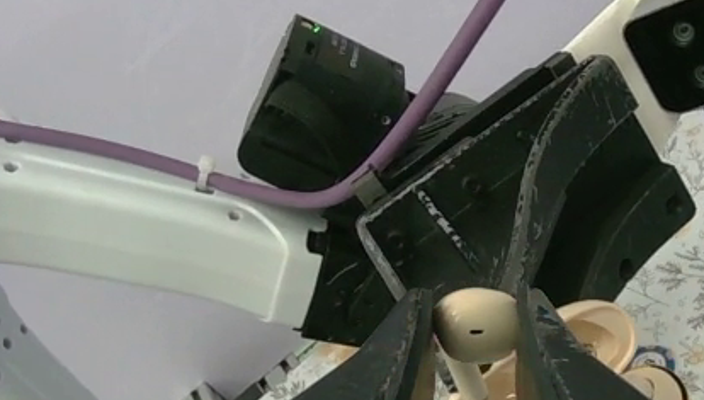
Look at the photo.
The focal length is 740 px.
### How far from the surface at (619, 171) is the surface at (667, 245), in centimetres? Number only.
40.7

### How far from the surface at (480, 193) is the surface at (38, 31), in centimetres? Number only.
57.4

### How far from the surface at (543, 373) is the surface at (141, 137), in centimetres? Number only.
69.2

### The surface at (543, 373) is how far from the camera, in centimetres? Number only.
10.2

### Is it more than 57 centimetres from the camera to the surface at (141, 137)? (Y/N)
Y

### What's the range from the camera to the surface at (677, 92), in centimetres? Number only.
25.6

